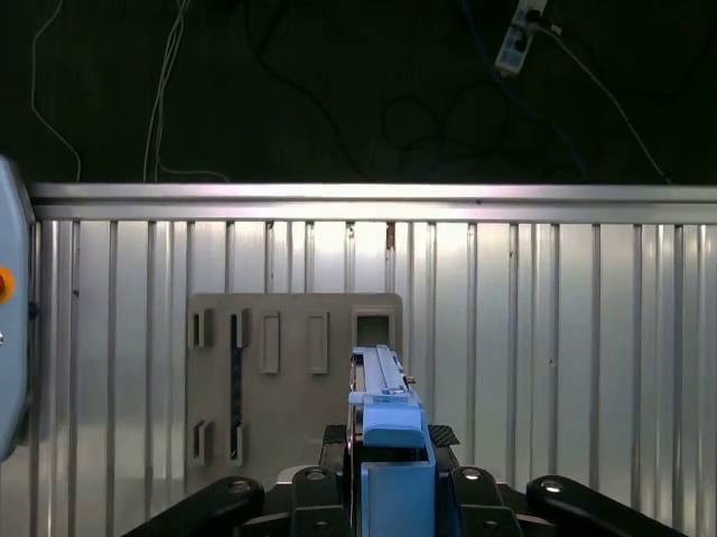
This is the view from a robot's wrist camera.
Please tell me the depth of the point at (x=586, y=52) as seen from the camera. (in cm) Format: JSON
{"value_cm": 126.1}

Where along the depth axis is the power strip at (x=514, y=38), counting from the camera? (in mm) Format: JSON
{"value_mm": 1255}

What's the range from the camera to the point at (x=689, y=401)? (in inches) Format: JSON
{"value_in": 16.7}

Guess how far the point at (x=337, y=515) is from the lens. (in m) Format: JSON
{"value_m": 0.091}

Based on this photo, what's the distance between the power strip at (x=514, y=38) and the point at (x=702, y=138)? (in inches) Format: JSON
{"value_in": 23.9}

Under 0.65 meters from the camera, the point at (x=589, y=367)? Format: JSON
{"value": true}

